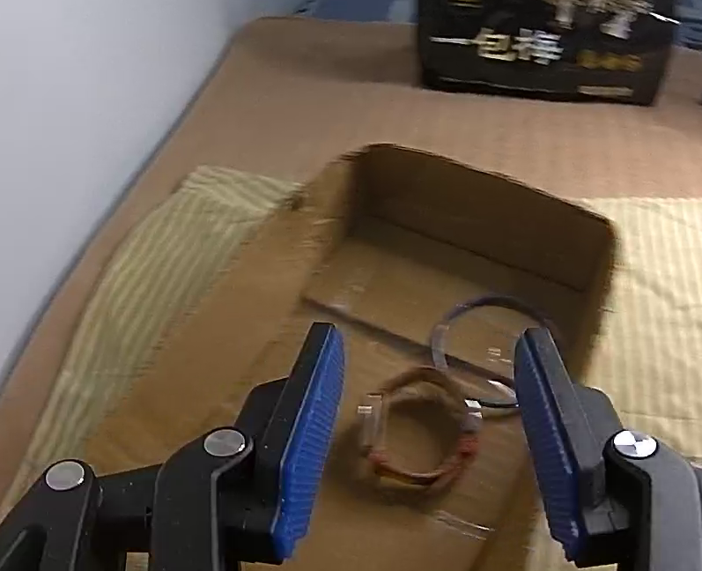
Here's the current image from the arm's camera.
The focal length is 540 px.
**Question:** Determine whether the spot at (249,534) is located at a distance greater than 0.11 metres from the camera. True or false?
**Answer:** False

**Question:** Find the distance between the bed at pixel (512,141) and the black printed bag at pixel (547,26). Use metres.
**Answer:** About 0.109 metres

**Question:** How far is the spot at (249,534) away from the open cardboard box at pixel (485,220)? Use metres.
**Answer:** About 0.268 metres

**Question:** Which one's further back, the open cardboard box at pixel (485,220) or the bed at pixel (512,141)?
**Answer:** The bed

